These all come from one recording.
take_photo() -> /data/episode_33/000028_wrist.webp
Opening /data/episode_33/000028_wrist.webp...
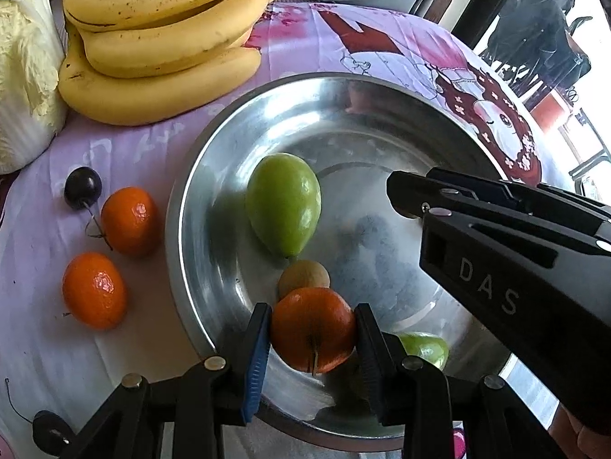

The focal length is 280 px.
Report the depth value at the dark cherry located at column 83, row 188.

Its depth is about 12.8cm.

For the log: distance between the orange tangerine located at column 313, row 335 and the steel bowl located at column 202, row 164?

About 10.0cm.

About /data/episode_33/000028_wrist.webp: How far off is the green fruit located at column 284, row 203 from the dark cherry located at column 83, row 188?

Approximately 12.9cm.

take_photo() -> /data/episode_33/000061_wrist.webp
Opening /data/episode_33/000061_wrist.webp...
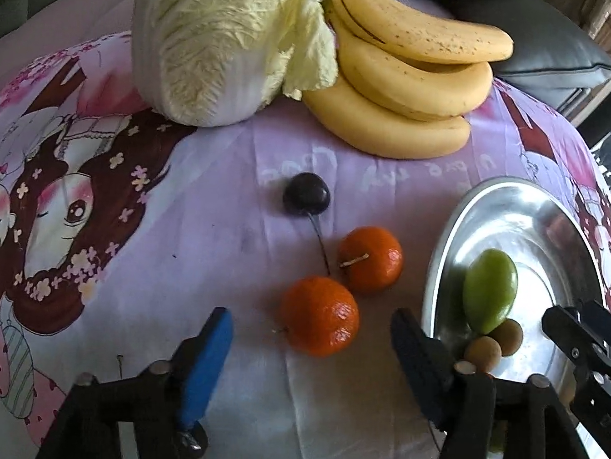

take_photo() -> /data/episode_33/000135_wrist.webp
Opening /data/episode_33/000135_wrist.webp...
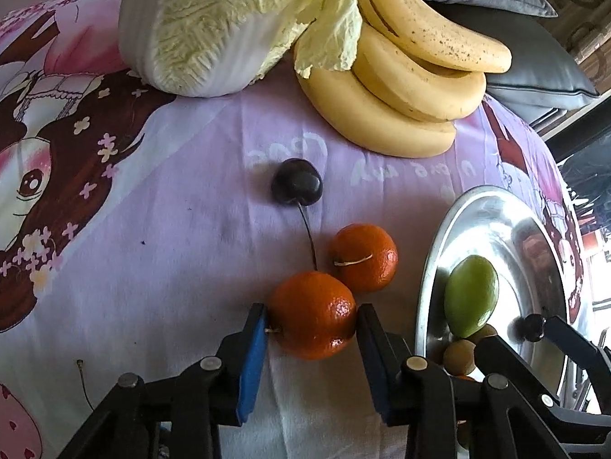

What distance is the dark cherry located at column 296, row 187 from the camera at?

That's 14.3cm.

